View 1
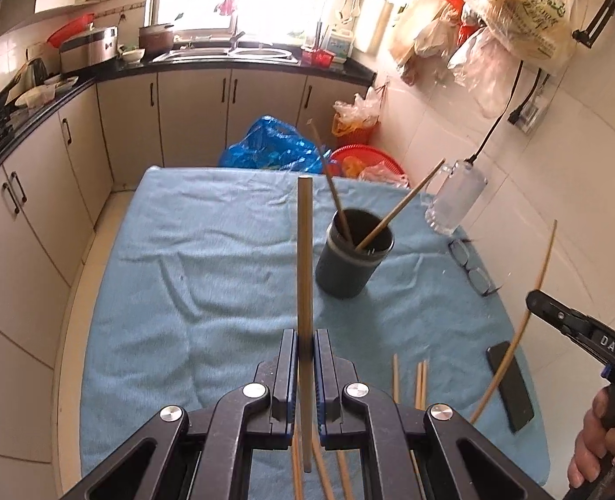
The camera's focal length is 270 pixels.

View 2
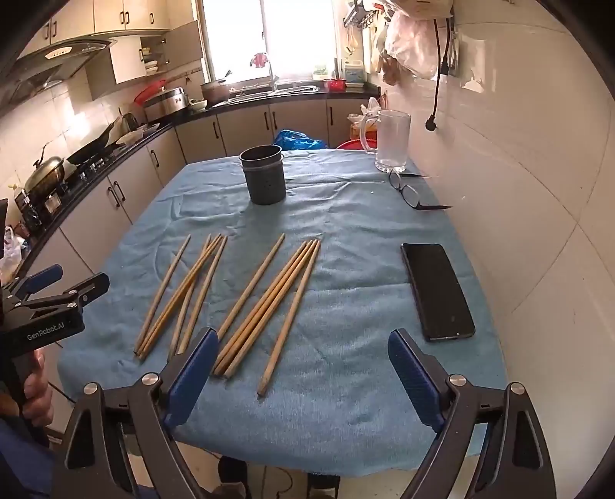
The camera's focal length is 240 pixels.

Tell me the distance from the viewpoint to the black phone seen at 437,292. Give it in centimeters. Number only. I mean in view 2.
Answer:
27.9
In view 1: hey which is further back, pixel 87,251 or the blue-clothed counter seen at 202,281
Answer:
pixel 87,251
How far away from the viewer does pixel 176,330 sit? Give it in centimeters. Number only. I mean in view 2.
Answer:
27.1
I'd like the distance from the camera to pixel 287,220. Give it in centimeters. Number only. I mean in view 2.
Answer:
41.6
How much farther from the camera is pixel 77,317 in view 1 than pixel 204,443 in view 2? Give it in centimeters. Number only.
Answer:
67.9
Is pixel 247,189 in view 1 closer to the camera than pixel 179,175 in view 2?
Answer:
yes
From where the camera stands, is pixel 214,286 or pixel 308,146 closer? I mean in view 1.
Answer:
pixel 214,286
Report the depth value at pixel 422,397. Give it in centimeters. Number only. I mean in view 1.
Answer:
29.2
